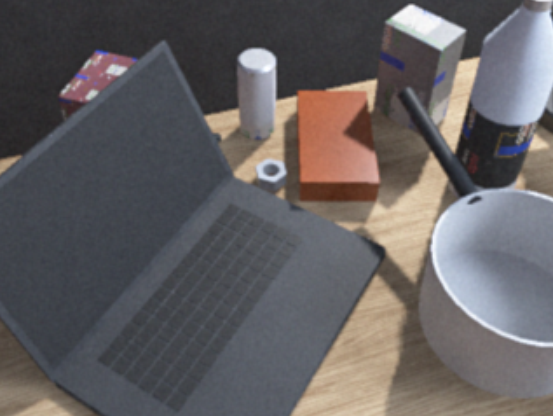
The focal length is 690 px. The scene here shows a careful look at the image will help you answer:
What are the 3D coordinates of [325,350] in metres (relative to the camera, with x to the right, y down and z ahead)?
(0.054, 0.157, 0.796)

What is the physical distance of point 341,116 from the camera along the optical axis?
100.1 cm

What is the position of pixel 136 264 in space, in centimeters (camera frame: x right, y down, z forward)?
(-16.8, 6.7, 84.3)

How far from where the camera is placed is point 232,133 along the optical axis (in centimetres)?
103.3

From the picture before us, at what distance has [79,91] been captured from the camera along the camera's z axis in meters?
0.837

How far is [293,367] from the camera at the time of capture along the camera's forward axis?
0.782 m

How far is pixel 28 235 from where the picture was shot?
727 mm

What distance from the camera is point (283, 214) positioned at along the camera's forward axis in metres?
0.920

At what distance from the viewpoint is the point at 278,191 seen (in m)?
0.961

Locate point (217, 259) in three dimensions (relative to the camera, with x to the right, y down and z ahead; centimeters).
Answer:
(-7.4, 6.3, 87.3)

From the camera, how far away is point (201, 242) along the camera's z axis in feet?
2.915

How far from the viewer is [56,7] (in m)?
1.222
